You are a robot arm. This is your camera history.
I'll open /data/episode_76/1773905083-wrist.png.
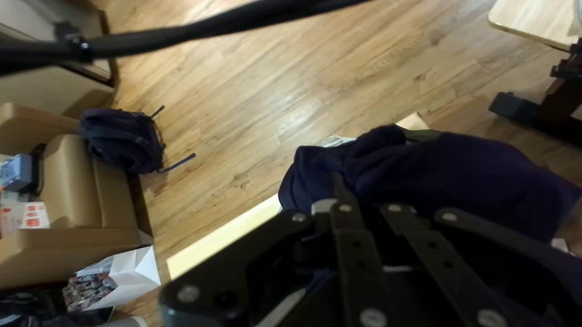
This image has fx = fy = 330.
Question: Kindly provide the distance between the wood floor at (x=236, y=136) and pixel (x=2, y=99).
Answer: Estimated: 1.47 m.

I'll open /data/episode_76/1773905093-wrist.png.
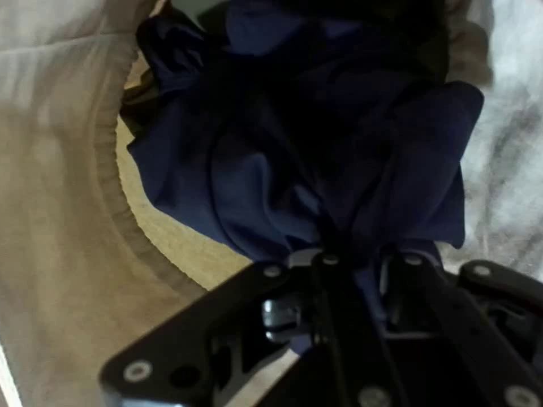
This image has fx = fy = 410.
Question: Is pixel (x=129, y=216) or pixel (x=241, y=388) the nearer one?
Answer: Pixel (x=241, y=388), I think.

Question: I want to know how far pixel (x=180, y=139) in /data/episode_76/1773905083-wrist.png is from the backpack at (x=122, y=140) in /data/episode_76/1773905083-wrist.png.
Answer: ~0.31 m

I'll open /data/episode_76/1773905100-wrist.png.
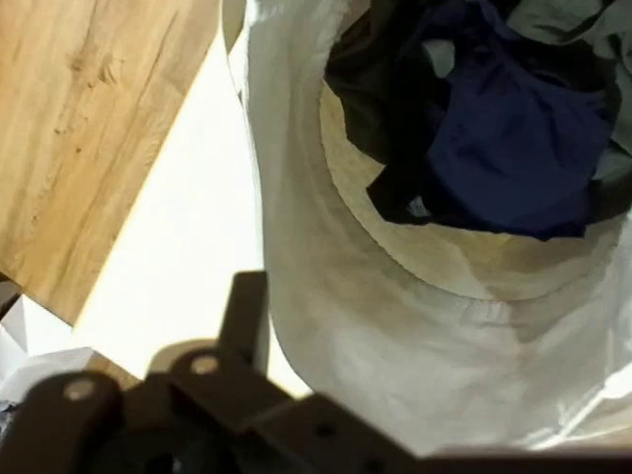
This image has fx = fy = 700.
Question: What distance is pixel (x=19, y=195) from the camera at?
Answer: Looks like 1.67 m.

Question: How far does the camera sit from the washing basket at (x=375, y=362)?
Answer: Around 0.60 m.

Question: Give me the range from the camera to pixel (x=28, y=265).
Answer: Approximately 1.78 m.

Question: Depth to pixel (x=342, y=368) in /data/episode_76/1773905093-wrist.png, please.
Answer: The depth is 0.08 m.

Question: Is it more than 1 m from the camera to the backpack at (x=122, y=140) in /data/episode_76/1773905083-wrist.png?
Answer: yes

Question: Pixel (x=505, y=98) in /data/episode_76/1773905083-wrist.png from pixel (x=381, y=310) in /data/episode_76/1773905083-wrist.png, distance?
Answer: Roughly 1.40 m in a straight line.

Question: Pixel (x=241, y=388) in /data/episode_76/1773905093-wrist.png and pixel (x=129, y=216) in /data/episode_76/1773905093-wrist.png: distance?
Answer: About 0.34 m.

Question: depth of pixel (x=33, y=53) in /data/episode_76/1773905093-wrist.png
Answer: 0.20 m or so.

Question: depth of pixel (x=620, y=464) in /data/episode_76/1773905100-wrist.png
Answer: Close to 0.09 m.

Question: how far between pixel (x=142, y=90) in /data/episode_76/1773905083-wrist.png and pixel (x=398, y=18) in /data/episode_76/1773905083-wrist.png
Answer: My estimate is 1.66 m.

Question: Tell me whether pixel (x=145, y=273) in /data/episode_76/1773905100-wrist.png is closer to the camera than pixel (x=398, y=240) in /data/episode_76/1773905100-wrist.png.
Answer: no

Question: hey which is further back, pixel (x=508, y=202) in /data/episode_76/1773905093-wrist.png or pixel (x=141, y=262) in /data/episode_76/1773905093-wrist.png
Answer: Pixel (x=141, y=262) in /data/episode_76/1773905093-wrist.png, I'd say.

